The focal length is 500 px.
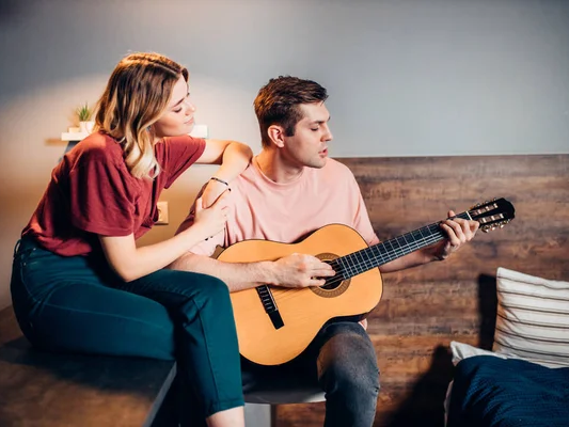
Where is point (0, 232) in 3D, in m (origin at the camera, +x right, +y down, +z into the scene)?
(-1.21, 0.08, 2.10)

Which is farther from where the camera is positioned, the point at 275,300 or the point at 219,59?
the point at 219,59

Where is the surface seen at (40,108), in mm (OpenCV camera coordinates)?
(-1018, -438, 2057)

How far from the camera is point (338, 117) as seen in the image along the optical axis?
2.08 m

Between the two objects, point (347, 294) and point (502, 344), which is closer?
point (347, 294)

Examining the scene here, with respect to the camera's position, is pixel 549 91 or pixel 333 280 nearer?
pixel 333 280

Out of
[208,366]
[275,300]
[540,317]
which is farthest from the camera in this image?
[540,317]

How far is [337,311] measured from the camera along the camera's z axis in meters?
1.52

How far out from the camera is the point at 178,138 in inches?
61.2

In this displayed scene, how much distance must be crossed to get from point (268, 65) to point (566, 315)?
1497 millimetres

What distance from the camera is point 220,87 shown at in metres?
2.05

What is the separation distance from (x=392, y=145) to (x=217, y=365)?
130 cm

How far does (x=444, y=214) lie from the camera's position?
2.04 meters

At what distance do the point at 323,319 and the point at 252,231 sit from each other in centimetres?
40

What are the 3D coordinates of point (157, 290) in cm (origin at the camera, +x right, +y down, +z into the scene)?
(-32, 19, 124)

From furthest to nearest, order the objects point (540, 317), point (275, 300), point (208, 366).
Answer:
point (540, 317)
point (275, 300)
point (208, 366)

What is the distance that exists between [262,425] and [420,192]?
1.11 meters

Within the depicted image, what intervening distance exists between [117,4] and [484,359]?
1987mm

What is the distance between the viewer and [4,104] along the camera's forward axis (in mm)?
2056

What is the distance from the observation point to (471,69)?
2.06 m

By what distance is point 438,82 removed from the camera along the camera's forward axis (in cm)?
207

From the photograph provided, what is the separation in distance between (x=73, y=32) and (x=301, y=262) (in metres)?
1.39

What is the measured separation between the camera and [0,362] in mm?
1217
